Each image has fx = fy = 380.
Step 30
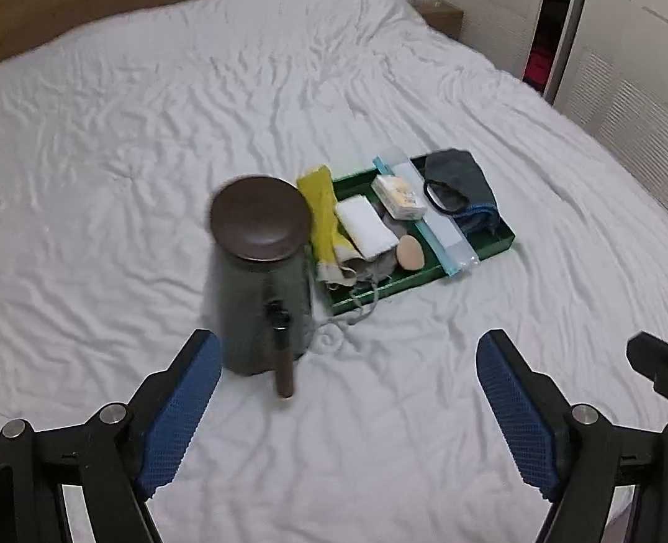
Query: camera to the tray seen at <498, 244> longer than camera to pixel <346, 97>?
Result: Nope.
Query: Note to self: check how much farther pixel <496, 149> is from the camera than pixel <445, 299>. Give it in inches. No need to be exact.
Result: 7 inches farther.
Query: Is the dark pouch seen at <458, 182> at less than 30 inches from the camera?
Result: Yep.
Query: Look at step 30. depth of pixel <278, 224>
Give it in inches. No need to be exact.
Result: Depth: 12 inches.
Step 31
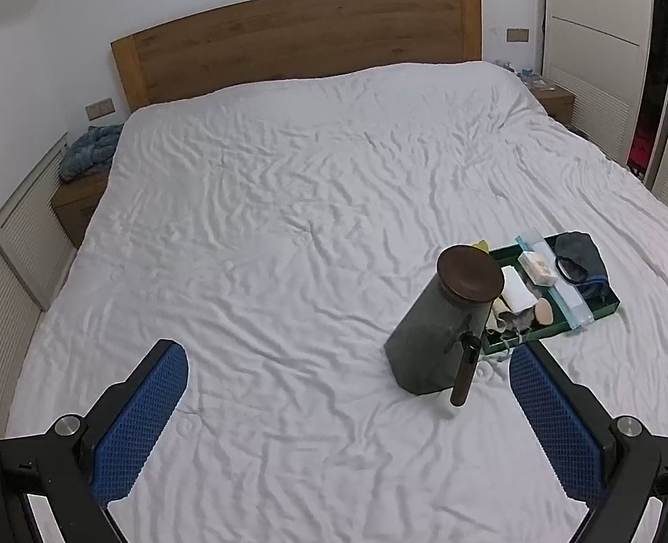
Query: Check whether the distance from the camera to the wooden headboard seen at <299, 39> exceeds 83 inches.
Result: Nope.
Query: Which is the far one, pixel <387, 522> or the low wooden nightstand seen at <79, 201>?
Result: The low wooden nightstand seen at <79, 201> is the more distant one.
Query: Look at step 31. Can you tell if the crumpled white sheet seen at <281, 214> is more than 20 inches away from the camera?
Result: Yep.
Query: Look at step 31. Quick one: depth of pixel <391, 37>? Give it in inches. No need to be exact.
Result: That's 62 inches.
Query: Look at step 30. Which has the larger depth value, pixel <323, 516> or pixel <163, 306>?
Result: The farther one is pixel <163, 306>.
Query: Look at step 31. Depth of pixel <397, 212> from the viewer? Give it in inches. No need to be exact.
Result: 35 inches from the camera.
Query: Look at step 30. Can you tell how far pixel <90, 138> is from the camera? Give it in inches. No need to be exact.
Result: Its depth is about 28 inches.
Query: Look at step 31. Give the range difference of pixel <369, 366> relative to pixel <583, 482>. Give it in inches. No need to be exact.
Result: By about 21 inches.
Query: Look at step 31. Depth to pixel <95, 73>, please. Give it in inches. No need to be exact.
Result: Its depth is about 57 inches.
